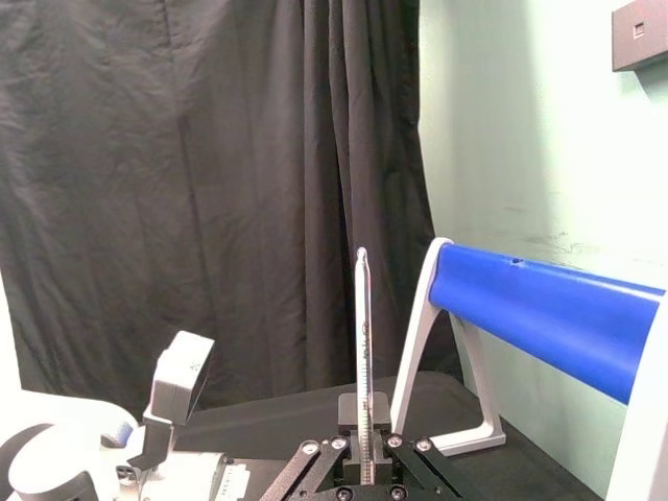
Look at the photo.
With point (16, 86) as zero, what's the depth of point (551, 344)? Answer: -36.2 inches.
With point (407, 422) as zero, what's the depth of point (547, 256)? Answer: 9.8 inches.
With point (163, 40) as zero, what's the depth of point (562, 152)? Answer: -14.4 inches.
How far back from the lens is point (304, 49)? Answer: 41.0 inches.
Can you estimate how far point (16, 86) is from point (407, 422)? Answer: 56.8 inches.
